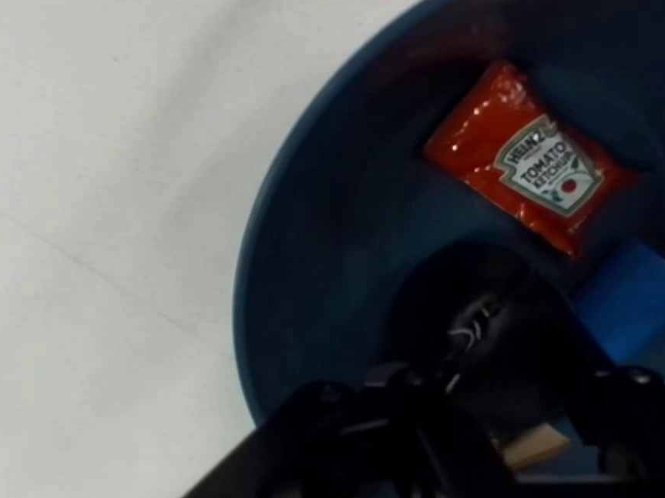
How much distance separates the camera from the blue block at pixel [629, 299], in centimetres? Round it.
19 cm, roughly.
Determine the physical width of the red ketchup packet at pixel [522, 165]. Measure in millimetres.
That'd be about 31 mm.
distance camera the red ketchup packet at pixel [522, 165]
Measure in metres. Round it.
That's 0.18 m.
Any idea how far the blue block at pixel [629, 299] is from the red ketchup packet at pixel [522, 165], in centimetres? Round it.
Straight line: 6 cm.
